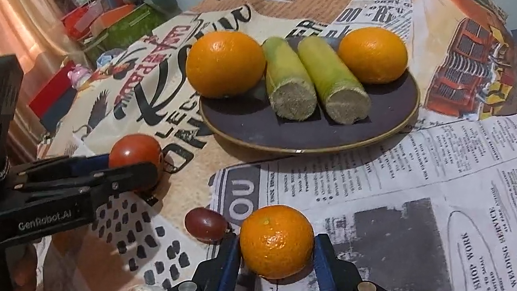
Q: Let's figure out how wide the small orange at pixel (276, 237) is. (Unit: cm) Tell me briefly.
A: Probably around 3.5 cm.
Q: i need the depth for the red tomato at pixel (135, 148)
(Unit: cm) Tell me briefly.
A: Around 16.8 cm.
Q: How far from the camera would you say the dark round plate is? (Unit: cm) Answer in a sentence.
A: The dark round plate sits about 19.9 cm away.
